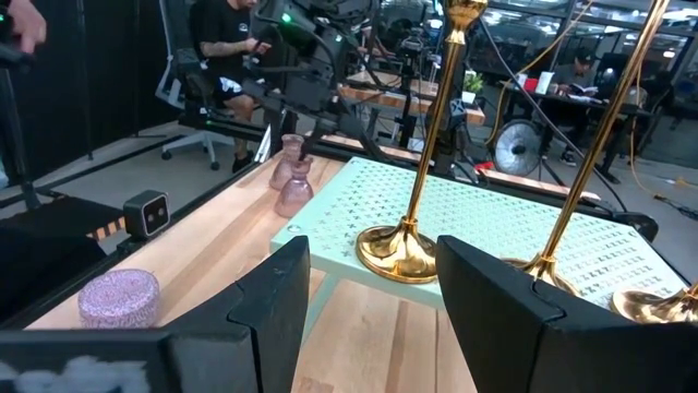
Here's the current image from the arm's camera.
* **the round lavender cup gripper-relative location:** 8.3 inches to the left / 5.4 inches down / 6.4 inches forward.
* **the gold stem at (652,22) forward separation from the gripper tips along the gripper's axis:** 4.1 inches.
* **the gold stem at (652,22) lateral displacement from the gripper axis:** 5.8 inches to the right.
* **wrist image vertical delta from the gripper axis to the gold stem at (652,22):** 2.9 inches up.
